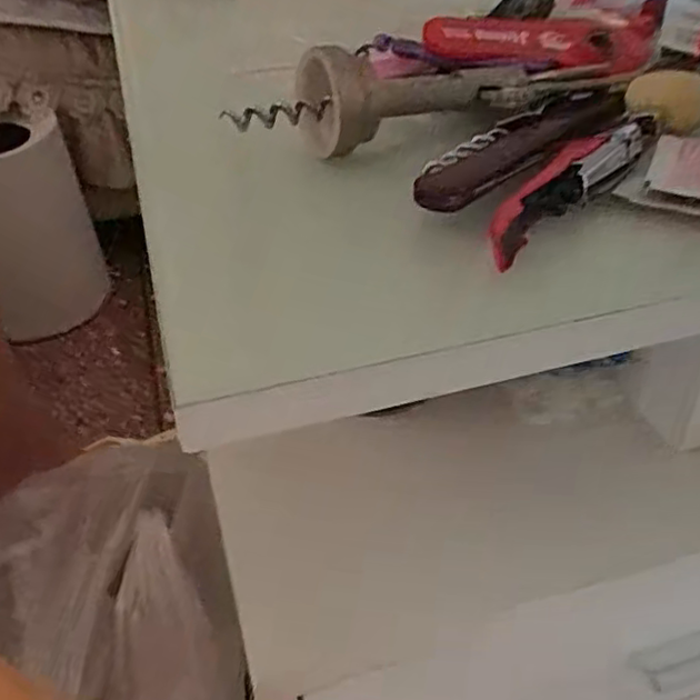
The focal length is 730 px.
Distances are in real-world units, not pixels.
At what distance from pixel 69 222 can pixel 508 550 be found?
0.905 m

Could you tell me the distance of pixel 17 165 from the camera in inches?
39.20

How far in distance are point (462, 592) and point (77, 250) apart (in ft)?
3.020

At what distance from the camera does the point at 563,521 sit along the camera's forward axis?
1.188ft

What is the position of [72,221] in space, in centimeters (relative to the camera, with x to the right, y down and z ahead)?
(-40.7, -18.8, 106.9)

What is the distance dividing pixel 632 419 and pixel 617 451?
0.018m

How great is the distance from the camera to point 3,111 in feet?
2.975

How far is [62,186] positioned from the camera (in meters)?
1.018

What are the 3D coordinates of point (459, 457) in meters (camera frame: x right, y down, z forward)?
(0.055, 0.054, 0.366)

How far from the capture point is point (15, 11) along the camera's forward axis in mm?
827

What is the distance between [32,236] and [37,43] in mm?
318

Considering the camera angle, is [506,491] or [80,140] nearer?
[506,491]

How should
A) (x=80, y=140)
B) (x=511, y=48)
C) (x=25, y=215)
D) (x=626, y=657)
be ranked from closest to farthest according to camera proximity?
(x=511, y=48) → (x=626, y=657) → (x=80, y=140) → (x=25, y=215)

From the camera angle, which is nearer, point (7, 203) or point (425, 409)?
point (425, 409)

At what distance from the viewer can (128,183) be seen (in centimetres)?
98.1

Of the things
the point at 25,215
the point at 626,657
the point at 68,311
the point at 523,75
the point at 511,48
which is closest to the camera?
the point at 523,75

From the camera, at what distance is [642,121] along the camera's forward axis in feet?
0.881

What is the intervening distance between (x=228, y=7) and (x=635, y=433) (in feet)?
1.281

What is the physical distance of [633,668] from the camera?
35.4 centimetres

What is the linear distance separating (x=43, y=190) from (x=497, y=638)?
0.911 meters

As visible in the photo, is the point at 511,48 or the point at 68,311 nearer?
the point at 511,48

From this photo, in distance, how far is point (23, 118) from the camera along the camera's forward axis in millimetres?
911

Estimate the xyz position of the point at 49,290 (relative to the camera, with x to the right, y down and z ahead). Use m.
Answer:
(-0.474, -0.094, 1.149)
